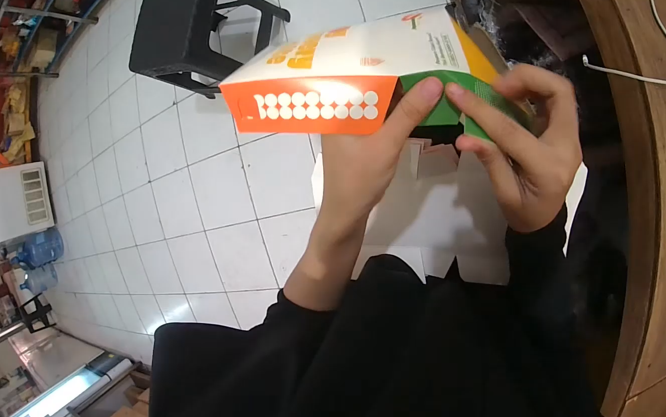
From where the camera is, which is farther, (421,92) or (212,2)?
(212,2)

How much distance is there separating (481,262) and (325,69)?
0.30 m

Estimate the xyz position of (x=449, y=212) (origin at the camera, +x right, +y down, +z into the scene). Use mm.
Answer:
(137, 6, 346)

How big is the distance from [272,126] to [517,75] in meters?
0.15

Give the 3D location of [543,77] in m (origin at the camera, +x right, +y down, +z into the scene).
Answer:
(0.108, -0.068, 0.121)

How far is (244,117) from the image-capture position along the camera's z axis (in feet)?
0.60

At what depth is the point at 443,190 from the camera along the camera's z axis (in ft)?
1.12

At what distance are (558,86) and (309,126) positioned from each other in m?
0.14

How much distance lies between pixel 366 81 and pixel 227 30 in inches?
49.31

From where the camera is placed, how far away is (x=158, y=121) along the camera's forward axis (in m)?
1.26

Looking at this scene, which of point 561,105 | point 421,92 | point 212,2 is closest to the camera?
point 561,105

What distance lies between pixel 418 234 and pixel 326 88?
0.26m

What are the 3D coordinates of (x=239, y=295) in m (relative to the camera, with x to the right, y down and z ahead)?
(-0.438, 0.405, 1.346)

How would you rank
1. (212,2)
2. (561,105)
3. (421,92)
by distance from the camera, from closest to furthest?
(561,105), (421,92), (212,2)

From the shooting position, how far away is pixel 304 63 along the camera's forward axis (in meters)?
0.17

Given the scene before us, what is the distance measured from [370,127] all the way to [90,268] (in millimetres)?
2332

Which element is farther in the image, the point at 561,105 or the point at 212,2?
the point at 212,2

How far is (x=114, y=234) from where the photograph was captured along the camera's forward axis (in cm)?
152.8

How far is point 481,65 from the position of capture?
163mm

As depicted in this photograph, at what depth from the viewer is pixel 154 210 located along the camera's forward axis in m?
1.38

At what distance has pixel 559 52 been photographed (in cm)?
49.5

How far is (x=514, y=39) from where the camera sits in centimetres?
56.3
